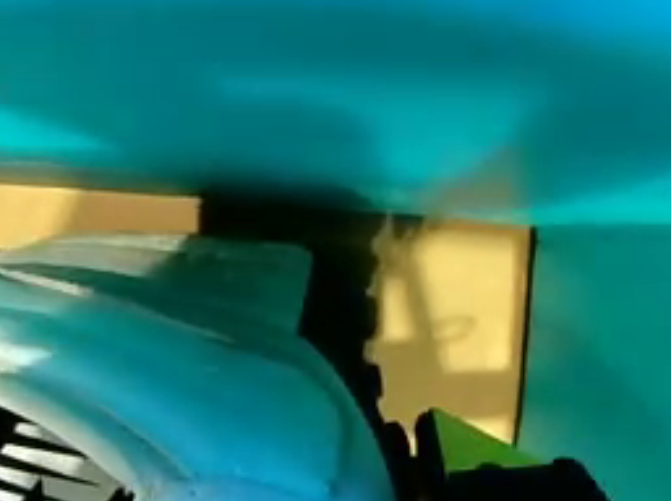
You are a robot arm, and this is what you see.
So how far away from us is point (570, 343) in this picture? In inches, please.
5.3 in
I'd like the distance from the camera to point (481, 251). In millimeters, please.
159 mm
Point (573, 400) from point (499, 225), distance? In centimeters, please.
5.6 cm
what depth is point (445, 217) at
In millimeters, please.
156 mm
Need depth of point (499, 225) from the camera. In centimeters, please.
15.9 cm
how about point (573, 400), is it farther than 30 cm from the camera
no
